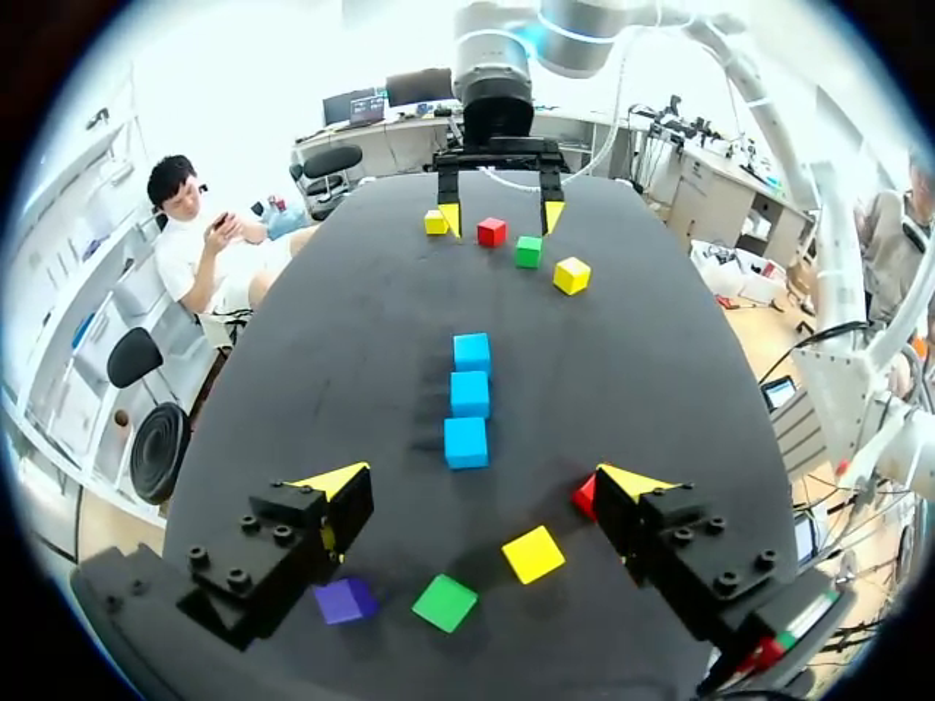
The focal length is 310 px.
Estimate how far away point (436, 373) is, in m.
0.291
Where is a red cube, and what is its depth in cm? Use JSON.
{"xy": [491, 230], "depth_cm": 40.2}
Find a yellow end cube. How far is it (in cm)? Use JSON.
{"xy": [573, 276], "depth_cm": 33.3}
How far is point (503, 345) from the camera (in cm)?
31.0
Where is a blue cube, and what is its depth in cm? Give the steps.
Pixel: (465, 434)
Endpoints: (444, 443), (485, 443)
Size in pixels = 485 - 444 = 41 px
Real size: about 2.9 cm
Distance from the camera = focal length * real size / size in pixels = 310 * 2.9 / 41 = 21.9 cm
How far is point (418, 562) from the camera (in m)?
0.185
